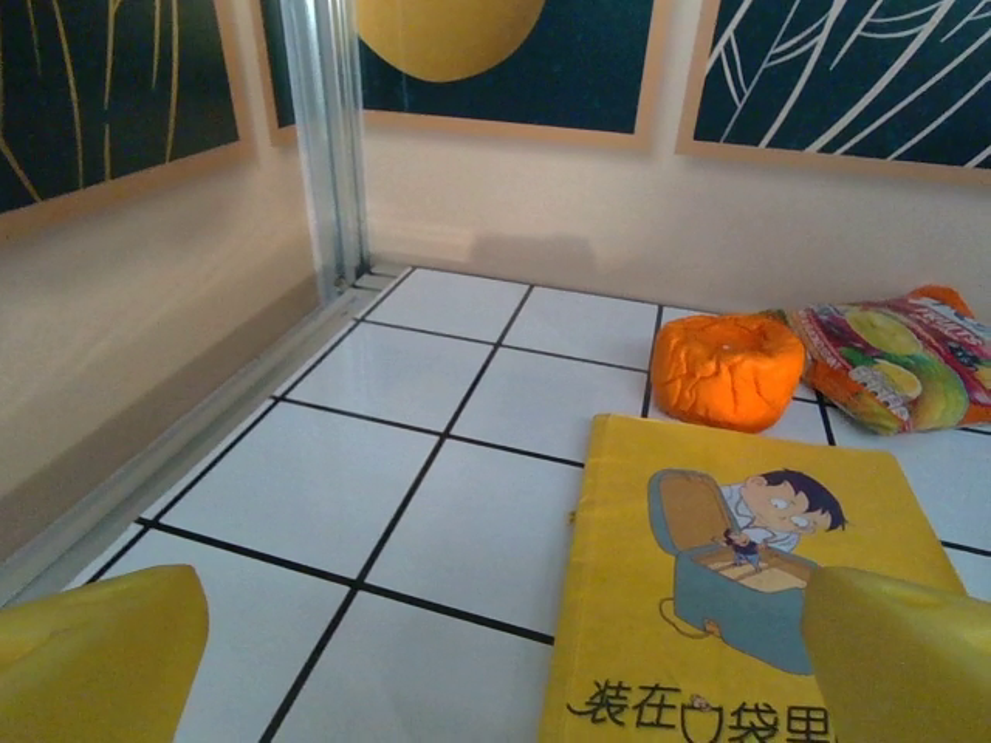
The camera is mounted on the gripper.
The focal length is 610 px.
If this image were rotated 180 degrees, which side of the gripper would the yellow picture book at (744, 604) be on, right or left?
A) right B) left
B) left
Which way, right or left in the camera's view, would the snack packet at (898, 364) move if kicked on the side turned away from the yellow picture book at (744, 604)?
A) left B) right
A) left
